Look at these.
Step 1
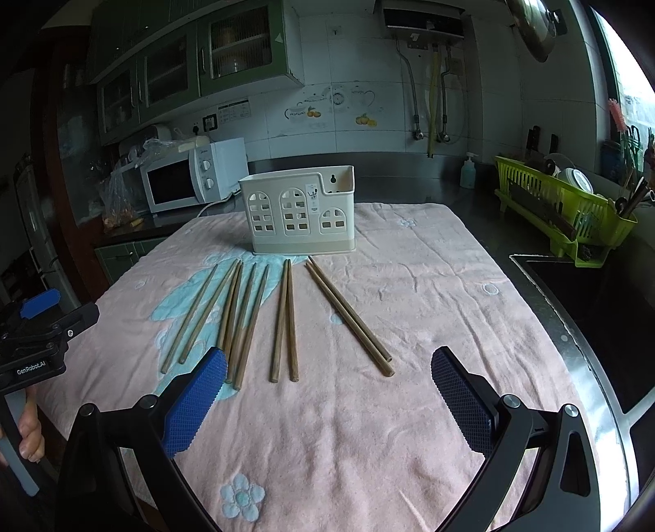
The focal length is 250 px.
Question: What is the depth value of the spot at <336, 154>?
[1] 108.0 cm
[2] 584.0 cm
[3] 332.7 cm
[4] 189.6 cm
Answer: 1

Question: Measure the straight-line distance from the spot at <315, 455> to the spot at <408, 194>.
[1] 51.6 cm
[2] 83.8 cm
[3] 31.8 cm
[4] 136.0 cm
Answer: 2

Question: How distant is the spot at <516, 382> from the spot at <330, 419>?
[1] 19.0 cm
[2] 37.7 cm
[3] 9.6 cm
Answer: 1

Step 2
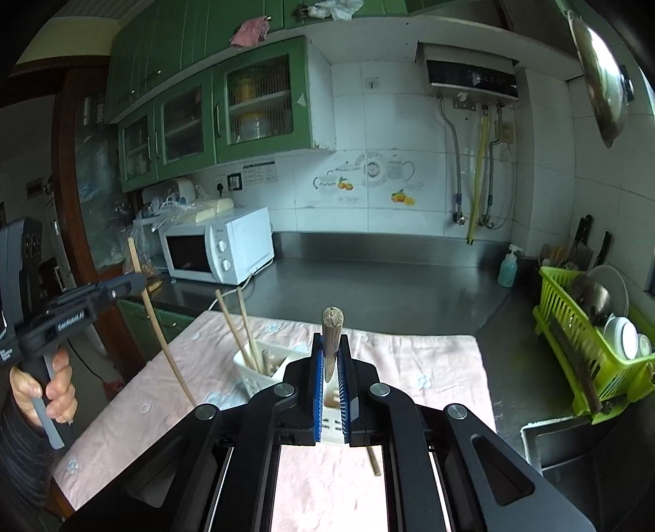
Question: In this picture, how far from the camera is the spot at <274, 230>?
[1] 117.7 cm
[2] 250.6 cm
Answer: 1

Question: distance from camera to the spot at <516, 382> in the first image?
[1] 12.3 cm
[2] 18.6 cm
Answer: 2

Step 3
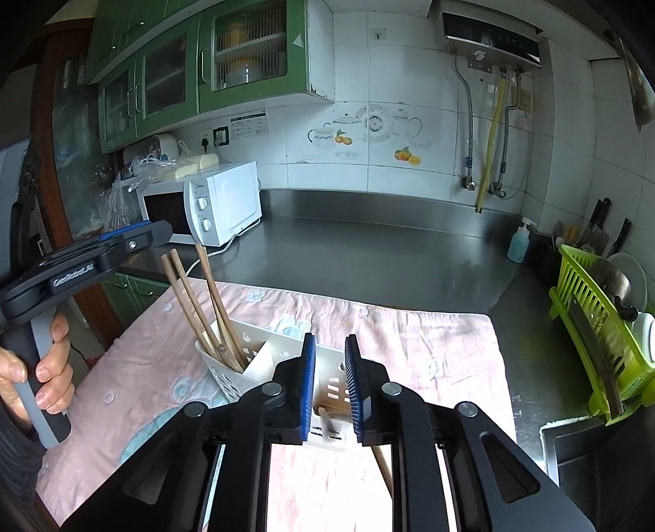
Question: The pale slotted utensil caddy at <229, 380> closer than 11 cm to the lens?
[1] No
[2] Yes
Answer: 1

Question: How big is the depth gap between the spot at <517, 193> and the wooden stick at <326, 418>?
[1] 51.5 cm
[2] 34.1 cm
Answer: 1

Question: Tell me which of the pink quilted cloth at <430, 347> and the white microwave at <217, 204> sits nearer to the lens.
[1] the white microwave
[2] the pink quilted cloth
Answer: 2

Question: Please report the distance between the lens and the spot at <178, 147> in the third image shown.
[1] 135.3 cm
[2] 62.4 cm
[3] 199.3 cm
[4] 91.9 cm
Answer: 4

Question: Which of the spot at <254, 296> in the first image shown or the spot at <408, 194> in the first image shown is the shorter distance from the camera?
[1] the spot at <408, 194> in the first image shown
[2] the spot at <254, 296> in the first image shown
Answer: 2

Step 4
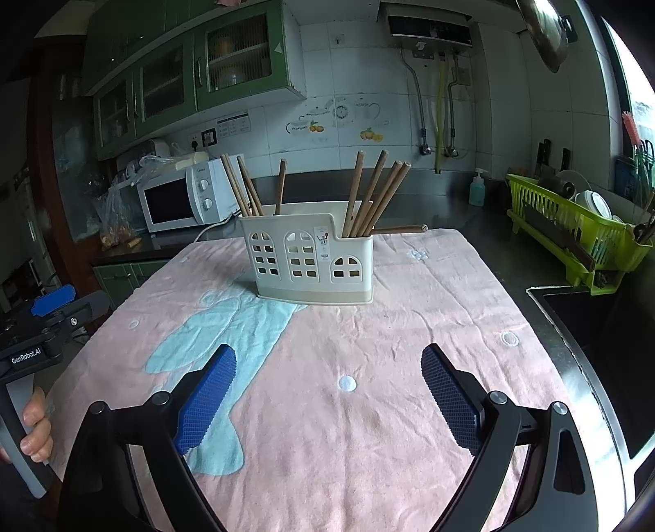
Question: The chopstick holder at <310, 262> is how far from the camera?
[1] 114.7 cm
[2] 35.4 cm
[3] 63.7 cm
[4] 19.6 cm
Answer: 2

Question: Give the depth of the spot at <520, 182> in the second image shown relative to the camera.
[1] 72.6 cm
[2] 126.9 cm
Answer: 1

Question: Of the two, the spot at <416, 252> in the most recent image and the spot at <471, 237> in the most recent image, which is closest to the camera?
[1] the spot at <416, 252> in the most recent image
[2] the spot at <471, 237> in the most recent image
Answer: 1

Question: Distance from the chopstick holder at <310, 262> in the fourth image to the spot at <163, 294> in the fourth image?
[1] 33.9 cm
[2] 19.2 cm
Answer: 1

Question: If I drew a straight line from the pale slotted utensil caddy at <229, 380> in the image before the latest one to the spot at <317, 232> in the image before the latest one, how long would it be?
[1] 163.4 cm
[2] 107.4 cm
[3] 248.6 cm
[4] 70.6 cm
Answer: 4

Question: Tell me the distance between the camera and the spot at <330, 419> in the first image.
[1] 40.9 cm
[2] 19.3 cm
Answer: 2

